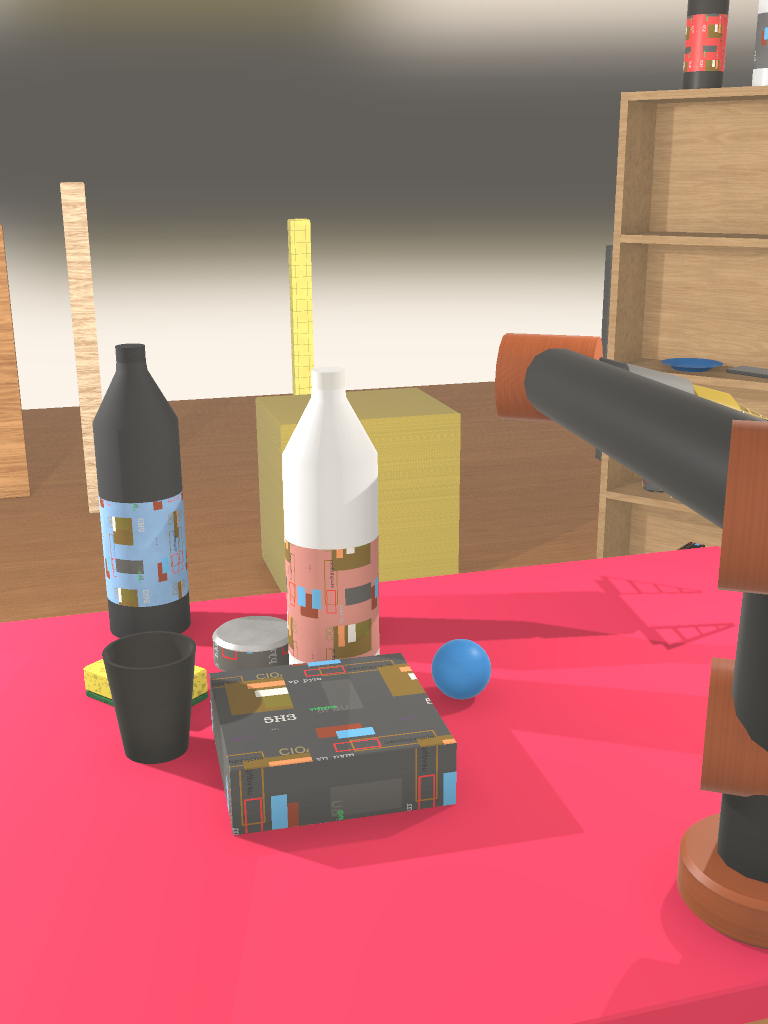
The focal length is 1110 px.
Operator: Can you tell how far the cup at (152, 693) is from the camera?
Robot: 915 millimeters
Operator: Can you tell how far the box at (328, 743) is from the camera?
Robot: 863 millimeters
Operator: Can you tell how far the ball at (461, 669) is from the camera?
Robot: 1025 millimeters
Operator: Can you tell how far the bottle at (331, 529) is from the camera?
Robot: 994 millimeters
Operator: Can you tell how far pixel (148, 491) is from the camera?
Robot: 1143 millimeters
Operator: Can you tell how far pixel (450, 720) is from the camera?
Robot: 1015 millimeters
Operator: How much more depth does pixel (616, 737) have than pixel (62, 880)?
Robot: 193 millimeters
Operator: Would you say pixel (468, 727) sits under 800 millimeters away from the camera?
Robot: no
